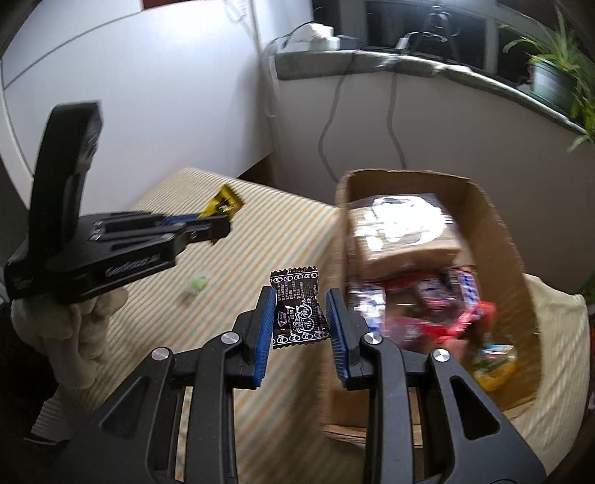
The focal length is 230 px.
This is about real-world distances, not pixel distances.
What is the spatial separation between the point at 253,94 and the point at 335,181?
1.150 ft

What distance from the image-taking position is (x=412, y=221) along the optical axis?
208 mm

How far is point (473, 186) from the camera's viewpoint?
214 mm

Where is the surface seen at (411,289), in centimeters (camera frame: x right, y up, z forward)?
(10.4, -4.4, 19.1)

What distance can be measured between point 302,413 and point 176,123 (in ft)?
1.801

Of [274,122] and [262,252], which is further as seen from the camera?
[274,122]

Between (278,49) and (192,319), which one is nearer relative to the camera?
(192,319)

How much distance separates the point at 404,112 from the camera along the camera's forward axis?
408 millimetres

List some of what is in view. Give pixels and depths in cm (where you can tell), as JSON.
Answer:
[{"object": "cardboard box", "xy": [499, 239]}, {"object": "black candy wrapper", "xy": [299, 312], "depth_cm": 11.8}]

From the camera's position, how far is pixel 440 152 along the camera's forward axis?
41.9 centimetres

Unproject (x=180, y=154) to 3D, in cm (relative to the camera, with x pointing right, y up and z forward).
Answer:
(-27.0, 19.9, 45.5)

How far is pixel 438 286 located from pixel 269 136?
66.1 cm

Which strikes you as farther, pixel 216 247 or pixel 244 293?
pixel 216 247

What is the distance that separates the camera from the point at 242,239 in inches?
11.15

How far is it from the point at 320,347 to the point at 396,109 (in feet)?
1.589

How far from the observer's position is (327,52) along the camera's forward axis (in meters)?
0.401

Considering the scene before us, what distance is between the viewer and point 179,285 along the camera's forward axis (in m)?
0.245

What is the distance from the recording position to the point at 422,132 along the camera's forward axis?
0.415 meters
